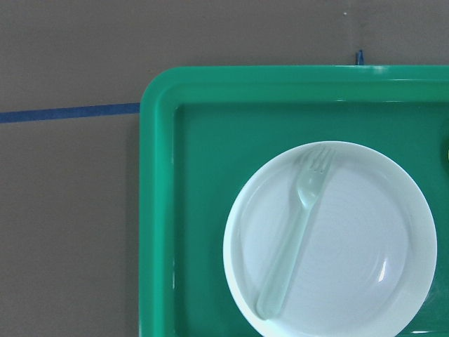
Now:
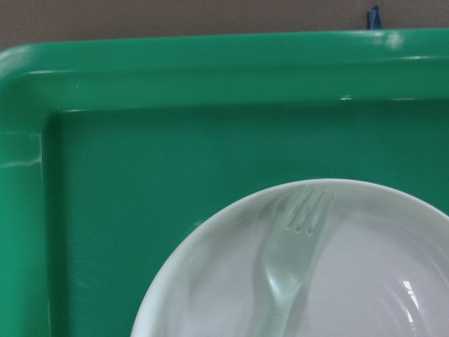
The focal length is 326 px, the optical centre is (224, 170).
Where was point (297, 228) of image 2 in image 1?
[314, 169]
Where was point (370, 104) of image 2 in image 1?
[356, 104]
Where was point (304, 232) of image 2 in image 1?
[318, 172]
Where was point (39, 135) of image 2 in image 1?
[172, 115]
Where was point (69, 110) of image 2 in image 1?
[189, 102]
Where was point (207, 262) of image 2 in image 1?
[265, 187]
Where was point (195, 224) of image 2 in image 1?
[257, 168]
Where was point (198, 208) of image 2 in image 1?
[259, 159]
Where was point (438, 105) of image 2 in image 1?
[393, 106]
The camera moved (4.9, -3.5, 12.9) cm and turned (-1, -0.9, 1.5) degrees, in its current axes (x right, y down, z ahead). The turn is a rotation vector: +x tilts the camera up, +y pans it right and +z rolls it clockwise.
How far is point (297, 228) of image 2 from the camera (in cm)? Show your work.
In image 1: (314, 169)
Lens distortion: small
Corrected for the turn = (314, 169) rotated by (1, 0.9, -1.5) degrees = (319, 161)
Parallax in y = 161 - 228 = -67 px
Pixels from centre = 161 - 170 = -9 px
Depth = (focal length * move down - pixels from centre * move ahead) / parallax = (326 * (-3.5) - (-9) * 12.9) / (-67) = (-1141 - (-116.1)) / (-67) = -1024.9 / (-67) = 15.3 cm
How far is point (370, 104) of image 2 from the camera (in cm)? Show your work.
In image 1: (356, 104)
Lens distortion: small
Corrected for the turn = (356, 104) rotated by (1, 0.9, -1.5) degrees = (361, 94)
Parallax in y = 94 - 104 = -10 px
Pixels from centre = 94 - 170 = -76 px
Depth = (focal length * move down - pixels from centre * move ahead) / parallax = (326 * (-3.5) - (-76) * 12.9) / (-10) = (-1141 - (-980.4)) / (-10) = -160.6 / (-10) = 16.1 cm
